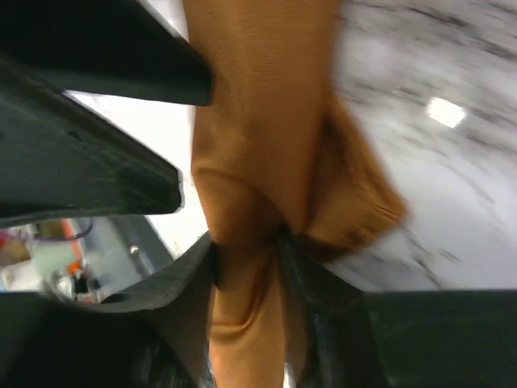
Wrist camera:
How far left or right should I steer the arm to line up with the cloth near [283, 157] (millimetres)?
Right 14 mm

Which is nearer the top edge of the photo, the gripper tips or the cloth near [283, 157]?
The cloth near [283, 157]

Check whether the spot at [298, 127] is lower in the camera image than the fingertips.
No

